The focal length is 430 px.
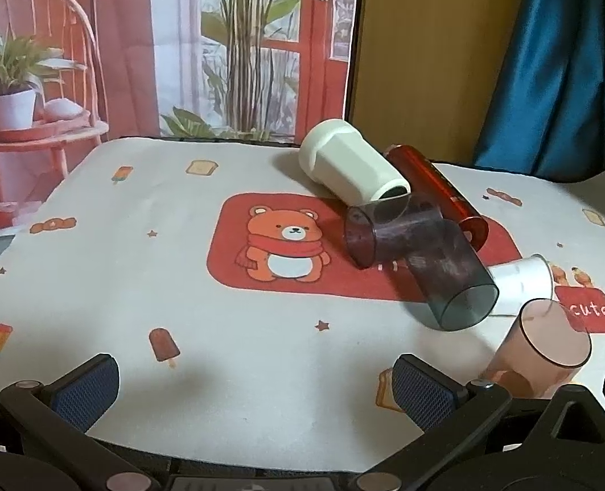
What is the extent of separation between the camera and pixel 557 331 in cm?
28.9

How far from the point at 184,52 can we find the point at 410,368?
77.2 centimetres

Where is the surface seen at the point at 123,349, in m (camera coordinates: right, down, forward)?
(-0.151, 0.089, 0.333)

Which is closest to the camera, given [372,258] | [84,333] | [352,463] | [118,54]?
[352,463]

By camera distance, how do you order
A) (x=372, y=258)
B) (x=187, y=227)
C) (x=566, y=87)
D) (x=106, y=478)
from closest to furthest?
(x=106, y=478), (x=372, y=258), (x=187, y=227), (x=566, y=87)

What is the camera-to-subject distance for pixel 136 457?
10.25 inches

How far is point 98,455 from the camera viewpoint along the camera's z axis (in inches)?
2.44

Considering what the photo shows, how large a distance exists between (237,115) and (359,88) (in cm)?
25.5

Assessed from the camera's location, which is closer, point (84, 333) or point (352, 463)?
point (352, 463)

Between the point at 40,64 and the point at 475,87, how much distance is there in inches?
32.07

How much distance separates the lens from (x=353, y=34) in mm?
768

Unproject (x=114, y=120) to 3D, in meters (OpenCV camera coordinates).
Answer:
(-0.382, -0.262, 0.788)

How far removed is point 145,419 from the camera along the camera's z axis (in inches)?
11.20

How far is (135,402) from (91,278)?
0.159m

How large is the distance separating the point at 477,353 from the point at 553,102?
47.5 centimetres

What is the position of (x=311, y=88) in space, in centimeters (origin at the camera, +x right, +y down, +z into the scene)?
(2.3, -31.7, 82.0)

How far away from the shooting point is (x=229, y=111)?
0.823 meters

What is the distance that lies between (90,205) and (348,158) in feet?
1.081

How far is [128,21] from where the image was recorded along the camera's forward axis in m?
0.666

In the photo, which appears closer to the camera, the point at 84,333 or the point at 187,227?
the point at 84,333

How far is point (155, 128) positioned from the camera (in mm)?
819

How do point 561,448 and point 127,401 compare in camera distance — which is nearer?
point 561,448

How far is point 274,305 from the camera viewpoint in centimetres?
39.5
